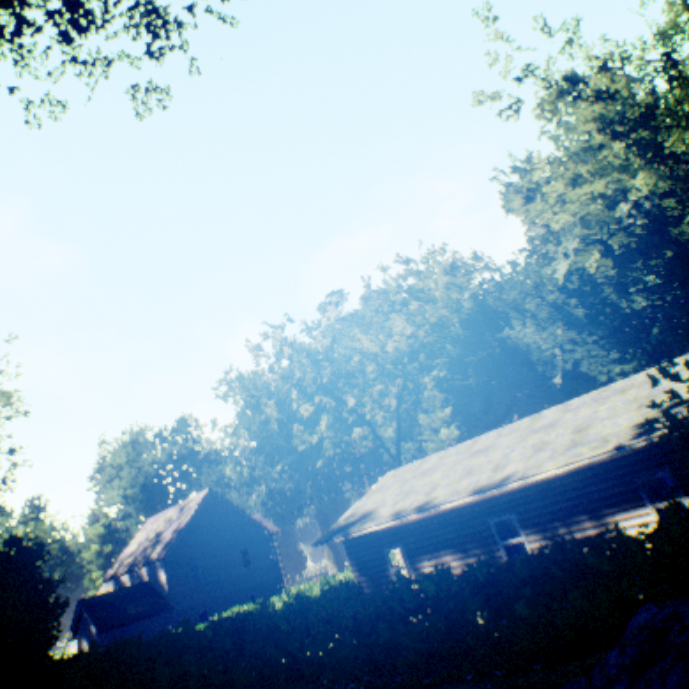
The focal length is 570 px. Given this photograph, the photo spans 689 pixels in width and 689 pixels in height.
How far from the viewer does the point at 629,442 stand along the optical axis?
16312 millimetres

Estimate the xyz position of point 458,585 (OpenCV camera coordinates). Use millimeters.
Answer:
(2045, 4401, 11016)

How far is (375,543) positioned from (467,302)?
50.5m

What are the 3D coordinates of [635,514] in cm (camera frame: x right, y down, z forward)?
(823, 480, 1741)

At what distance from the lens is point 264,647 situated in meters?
13.4

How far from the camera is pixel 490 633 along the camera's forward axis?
9817 mm

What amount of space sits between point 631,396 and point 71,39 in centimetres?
1968

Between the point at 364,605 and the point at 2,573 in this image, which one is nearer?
the point at 364,605

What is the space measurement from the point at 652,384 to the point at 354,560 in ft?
70.0

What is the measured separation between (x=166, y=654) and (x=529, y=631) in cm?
1154

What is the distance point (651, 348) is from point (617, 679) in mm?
60665

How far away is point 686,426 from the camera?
508cm

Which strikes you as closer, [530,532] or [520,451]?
[530,532]

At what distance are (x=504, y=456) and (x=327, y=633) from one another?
10.9 meters

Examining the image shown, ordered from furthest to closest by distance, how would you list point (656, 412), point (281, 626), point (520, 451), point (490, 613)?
point (520, 451), point (656, 412), point (281, 626), point (490, 613)

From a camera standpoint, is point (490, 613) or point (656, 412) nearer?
point (490, 613)

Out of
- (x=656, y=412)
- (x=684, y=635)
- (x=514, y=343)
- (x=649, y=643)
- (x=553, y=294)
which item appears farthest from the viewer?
(x=514, y=343)

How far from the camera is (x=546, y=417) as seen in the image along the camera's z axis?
76.2ft

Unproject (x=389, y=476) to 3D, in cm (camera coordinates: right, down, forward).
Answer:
(210, 638, 2874)

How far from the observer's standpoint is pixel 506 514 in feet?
65.6

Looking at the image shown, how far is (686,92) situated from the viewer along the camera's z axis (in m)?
24.6

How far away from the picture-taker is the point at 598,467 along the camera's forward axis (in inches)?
711

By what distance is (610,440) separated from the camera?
17.2 meters
